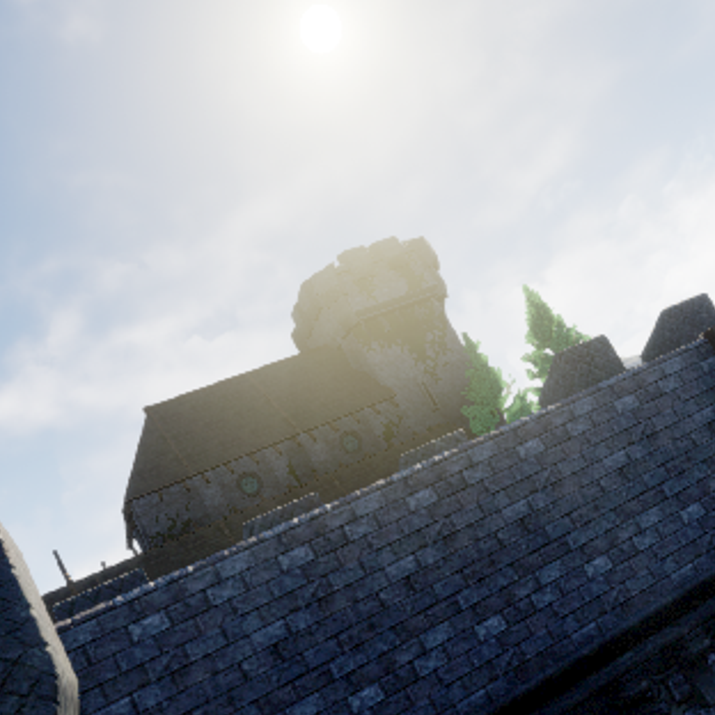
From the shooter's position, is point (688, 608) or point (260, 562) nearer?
point (260, 562)

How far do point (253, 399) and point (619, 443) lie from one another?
33173 mm

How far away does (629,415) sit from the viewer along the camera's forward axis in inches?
347

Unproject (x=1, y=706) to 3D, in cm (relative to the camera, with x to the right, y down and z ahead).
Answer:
(-204, 200, 389)

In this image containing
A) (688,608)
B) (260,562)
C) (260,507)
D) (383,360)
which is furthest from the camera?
(383,360)

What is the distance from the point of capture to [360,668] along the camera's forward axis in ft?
21.6

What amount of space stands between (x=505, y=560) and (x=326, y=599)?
200 centimetres

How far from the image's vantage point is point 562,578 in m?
7.58

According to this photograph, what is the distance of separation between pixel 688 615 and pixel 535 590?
6.51ft

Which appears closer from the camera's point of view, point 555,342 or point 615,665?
point 615,665

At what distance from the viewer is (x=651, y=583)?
309 inches

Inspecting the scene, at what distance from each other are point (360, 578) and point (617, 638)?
287cm

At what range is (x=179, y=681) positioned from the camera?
6126 mm

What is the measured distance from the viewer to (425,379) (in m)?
42.0

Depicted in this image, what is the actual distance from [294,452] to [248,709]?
105ft

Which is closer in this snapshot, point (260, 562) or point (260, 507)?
point (260, 562)

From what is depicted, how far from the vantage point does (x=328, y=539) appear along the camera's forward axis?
7.12 meters

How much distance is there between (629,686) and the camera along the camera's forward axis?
7343mm

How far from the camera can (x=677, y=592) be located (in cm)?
780

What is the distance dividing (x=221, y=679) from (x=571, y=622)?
369 centimetres

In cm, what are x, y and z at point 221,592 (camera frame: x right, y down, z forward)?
(-128, 223, 660)

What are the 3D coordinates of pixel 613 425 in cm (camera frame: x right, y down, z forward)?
(304, 87, 870)

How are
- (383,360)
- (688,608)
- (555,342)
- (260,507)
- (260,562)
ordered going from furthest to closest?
(383,360)
(555,342)
(260,507)
(688,608)
(260,562)
